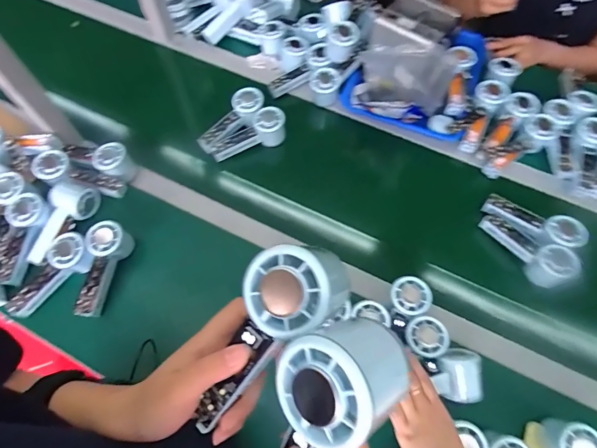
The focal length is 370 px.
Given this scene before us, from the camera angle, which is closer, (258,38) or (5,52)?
(5,52)

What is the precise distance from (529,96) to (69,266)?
887 millimetres

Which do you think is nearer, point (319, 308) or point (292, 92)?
point (319, 308)

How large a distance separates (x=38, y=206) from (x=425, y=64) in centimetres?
72.6

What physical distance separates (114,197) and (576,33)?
1.12 meters

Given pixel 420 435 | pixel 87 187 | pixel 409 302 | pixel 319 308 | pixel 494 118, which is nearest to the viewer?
pixel 319 308

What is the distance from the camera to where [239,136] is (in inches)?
27.77

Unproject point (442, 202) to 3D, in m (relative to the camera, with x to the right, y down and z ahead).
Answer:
(0.339, -0.052, 0.878)

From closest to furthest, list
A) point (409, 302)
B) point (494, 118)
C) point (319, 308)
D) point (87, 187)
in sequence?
point (319, 308), point (409, 302), point (87, 187), point (494, 118)

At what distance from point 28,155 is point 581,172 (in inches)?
39.97

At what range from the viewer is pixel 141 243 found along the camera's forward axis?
665 mm

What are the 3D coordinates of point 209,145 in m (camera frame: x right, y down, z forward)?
(-0.172, -0.153, 0.709)

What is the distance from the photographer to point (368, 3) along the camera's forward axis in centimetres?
75.2

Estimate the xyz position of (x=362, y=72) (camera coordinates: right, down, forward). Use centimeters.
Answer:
(13.2, -31.3, 76.0)

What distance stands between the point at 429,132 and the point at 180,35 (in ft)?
2.01

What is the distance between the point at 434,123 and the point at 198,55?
56.4cm

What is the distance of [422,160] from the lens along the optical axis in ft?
2.71

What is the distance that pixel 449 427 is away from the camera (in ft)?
1.42

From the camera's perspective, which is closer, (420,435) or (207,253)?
(420,435)

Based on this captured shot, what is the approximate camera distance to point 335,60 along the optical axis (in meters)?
0.74

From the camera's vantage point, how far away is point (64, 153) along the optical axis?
2.132 ft

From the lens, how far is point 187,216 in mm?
671

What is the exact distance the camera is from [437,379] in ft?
1.71
